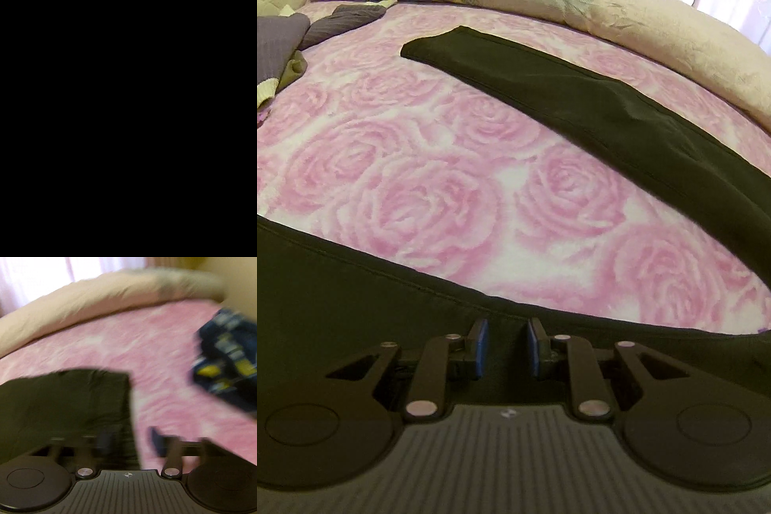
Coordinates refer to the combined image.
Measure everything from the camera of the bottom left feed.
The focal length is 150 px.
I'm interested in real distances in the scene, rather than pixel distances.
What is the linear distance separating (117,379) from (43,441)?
14.6 cm

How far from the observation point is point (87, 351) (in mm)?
350

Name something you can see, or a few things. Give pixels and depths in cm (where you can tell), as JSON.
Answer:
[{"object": "dark blue patterned garment", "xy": [247, 359], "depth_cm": 16.2}, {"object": "bedspread", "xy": [168, 355], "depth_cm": 29.0}, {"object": "black trousers", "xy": [59, 399], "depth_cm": 22.0}, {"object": "bright curtained window", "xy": [30, 272]}]

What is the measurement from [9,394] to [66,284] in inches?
60.32

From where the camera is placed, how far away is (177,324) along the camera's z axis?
38.3cm

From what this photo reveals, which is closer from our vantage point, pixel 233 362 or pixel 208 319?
pixel 233 362

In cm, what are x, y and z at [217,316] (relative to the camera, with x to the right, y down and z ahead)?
(17.1, -13.6, 22.7)

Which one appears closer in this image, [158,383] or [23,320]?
[158,383]

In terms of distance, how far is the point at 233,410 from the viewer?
182 millimetres

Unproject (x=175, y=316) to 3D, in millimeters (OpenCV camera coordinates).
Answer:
(152, -226, 425)

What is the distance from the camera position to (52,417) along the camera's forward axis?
7.79 inches

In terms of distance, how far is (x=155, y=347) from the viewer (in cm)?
31.6

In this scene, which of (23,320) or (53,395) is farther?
(23,320)

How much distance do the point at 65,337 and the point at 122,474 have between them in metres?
0.48

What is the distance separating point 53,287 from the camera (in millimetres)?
1205

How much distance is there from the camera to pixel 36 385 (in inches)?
10.00

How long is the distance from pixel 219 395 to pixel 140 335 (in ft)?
0.81

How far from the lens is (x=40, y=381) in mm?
261
